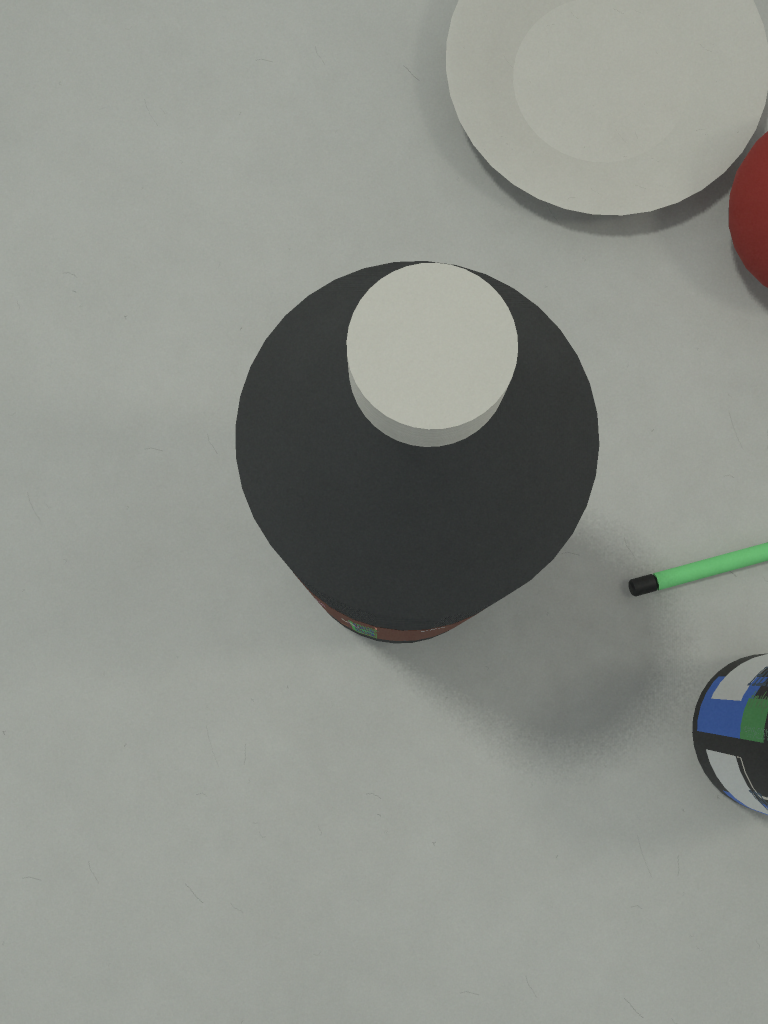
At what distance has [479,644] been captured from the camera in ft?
1.66

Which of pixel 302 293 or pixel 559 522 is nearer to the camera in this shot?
pixel 559 522

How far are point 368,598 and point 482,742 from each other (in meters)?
0.25

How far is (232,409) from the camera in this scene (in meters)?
0.52

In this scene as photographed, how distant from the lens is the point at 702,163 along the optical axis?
20.44 inches

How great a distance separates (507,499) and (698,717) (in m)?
0.28

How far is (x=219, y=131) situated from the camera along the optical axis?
538mm

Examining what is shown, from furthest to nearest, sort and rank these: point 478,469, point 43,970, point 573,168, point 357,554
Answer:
point 573,168
point 43,970
point 357,554
point 478,469

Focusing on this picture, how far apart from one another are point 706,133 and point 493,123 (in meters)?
0.10

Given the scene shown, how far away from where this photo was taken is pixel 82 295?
52.6 centimetres

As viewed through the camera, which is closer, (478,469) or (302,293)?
(478,469)

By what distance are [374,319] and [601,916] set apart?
0.36m

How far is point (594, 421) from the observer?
0.28m

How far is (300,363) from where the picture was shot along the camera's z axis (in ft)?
0.83

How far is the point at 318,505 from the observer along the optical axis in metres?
0.25

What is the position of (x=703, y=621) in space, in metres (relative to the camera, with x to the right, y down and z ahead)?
(0.139, 0.048, 0.508)

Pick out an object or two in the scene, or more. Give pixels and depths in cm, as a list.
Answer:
- bottle (416,445): 21.7 cm

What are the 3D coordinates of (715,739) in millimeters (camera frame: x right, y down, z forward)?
(131, 90, 461)
